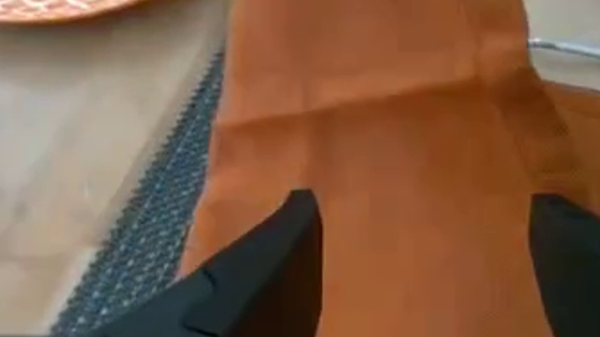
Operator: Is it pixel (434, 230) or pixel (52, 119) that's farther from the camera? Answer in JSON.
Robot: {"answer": "pixel (52, 119)"}
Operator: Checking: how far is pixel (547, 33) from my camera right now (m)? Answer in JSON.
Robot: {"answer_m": 0.326}
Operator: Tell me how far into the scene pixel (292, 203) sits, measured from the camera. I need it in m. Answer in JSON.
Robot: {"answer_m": 0.103}
